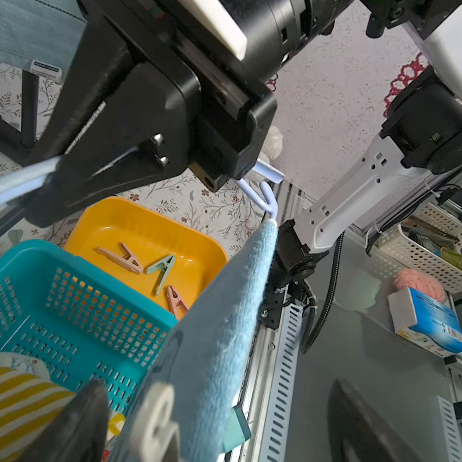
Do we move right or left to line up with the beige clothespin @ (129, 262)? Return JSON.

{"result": "left"}

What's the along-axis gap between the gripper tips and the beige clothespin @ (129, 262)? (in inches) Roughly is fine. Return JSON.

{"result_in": 14}

